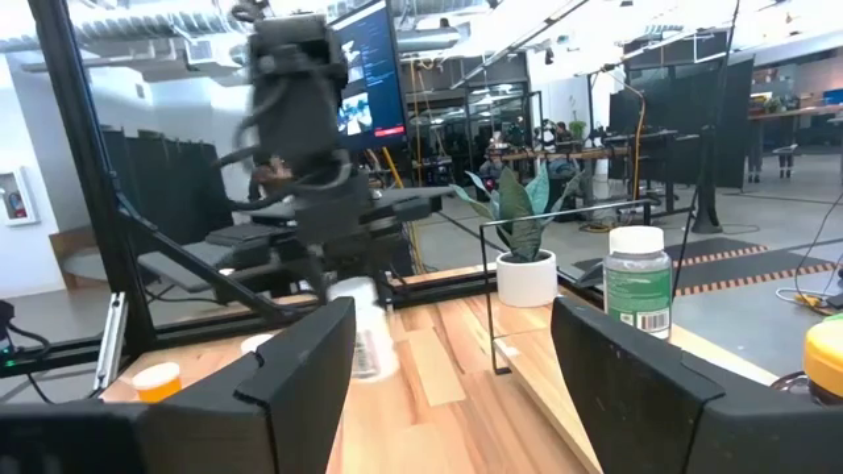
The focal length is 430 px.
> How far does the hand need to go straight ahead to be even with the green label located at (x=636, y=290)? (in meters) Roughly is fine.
Close to 0.28 meters.
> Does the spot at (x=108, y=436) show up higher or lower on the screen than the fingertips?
The spot at (x=108, y=436) is lower in the picture.
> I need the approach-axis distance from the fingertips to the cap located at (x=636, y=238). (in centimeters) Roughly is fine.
Estimated 30 centimeters.
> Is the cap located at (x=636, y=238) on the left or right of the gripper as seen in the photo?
Right, as far as I can tell.
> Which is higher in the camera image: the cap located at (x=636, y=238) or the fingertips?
The cap located at (x=636, y=238) is higher in the camera image.
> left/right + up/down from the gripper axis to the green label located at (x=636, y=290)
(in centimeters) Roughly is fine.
Move 20 centimeters to the right and 14 centimeters down.
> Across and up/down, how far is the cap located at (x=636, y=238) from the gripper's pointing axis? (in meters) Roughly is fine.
The alignment correction needed for the cap located at (x=636, y=238) in the gripper's frame is 0.20 meters to the right and 0.09 meters down.
